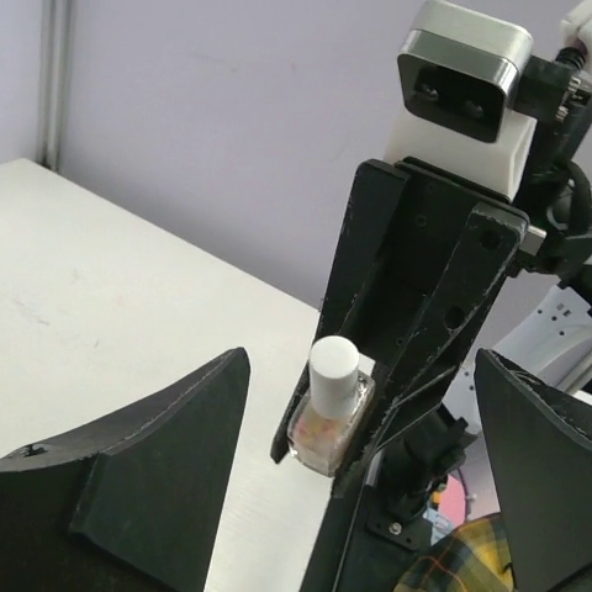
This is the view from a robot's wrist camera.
Tell me how wide the small bottle seen at (331, 410) is. (in millimetres)
~21 mm.

Width across the white cap seen at (333, 363), please. (in millimetres)
~15 mm.

Between the small bottle seen at (331, 410) and the white cap seen at (333, 363), how far is it? (in millimetres)
~22 mm.

